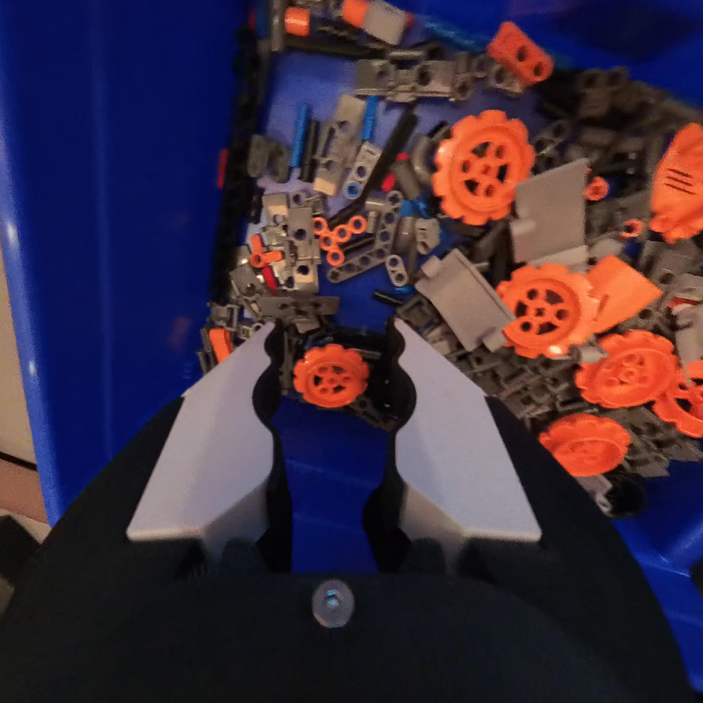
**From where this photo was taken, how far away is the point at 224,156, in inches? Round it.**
It's roughly 6in from the lens.

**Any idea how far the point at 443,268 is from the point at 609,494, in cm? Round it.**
Approximately 16cm.

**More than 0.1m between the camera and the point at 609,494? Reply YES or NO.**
YES.

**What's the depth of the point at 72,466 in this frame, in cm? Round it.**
The point at 72,466 sits about 12cm away.

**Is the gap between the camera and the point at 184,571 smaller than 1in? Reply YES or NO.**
NO.

